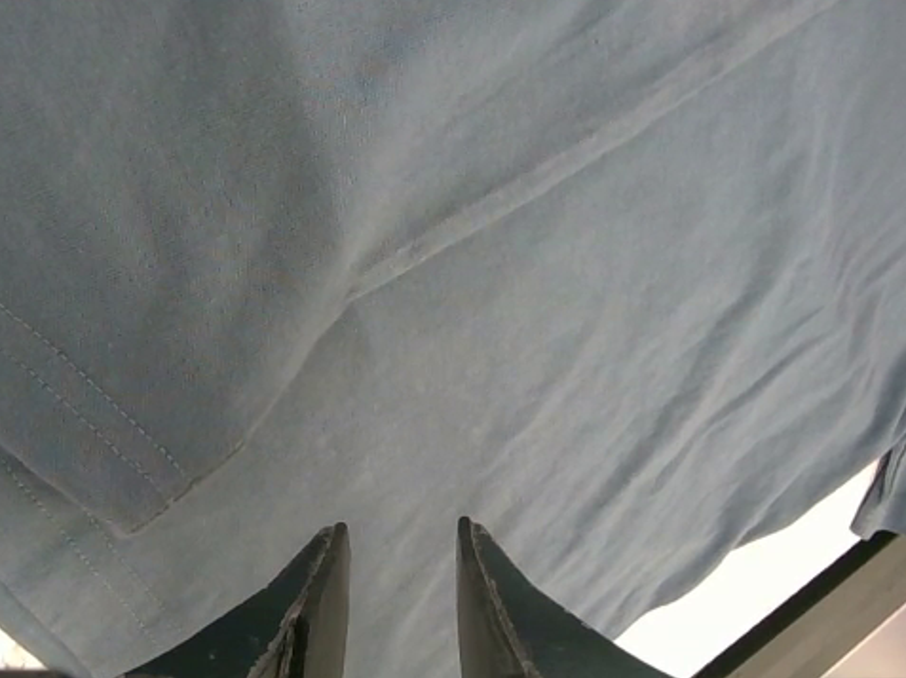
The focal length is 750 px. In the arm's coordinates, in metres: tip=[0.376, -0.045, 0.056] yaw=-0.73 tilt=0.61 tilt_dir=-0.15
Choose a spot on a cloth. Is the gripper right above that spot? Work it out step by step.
Cloth: at (181, 280)
Where the gripper would land: (302, 432)
Error right in the picture ≈ -0.024 m
Error up in the picture ≈ 0.045 m
Picture right, in the arm's axes = (cos(yaw), sin(yaw)) = (cos(-0.73), sin(-0.73)) = (0.745, -0.667)
Picture up, in the arm's axes = (-sin(yaw), cos(yaw)) = (0.667, 0.745)
Move = error right × picture right + error up × picture up = -0.024 × (0.745, -0.667) + 0.045 × (0.667, 0.745) = (0.012, 0.050) m
Target = tip + move = (0.376, -0.045) + (0.012, 0.050) = (0.388, 0.005) m
Length of the move = √(0.012² + 0.050²) = 0.051 m
Lined up (within 0.02 m)? 0.051 ≥ 0.02, so no
